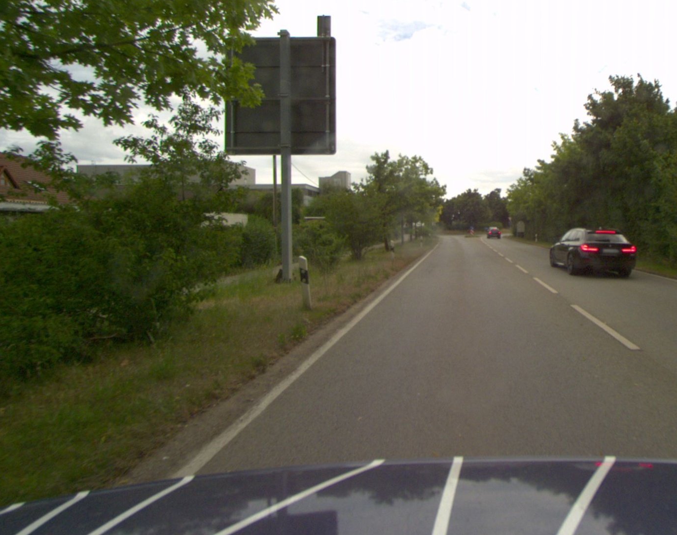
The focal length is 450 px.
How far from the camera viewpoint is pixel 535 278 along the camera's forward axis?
1190 centimetres

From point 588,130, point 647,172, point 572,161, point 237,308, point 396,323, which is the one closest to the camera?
point 396,323

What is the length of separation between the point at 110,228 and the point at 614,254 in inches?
412

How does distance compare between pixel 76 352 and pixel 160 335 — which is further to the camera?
pixel 160 335

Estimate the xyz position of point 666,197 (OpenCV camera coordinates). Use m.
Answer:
(11.85, -2.47, 13.76)

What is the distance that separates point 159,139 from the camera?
22.0ft

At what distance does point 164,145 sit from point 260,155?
24.4 ft

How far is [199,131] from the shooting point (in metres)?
6.84

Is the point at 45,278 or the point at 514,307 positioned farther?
the point at 514,307

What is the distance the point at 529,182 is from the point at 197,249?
48.4m

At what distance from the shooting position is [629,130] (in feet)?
49.3

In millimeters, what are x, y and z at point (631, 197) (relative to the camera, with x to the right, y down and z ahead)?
(13338, -3086, 17708)

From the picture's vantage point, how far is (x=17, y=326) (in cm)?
626

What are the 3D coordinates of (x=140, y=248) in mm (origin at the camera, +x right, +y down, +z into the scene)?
(-2354, -270, 6567)

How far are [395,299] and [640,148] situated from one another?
12613 mm

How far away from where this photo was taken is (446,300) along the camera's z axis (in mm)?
9760

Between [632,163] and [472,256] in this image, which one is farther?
[472,256]

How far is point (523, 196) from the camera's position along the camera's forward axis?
5075 centimetres

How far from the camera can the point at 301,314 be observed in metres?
8.19

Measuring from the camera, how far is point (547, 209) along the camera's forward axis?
133ft

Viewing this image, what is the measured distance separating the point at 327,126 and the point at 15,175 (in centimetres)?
899

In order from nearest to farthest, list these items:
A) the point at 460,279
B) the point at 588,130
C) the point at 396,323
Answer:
the point at 396,323, the point at 460,279, the point at 588,130

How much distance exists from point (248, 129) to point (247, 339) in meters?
9.12
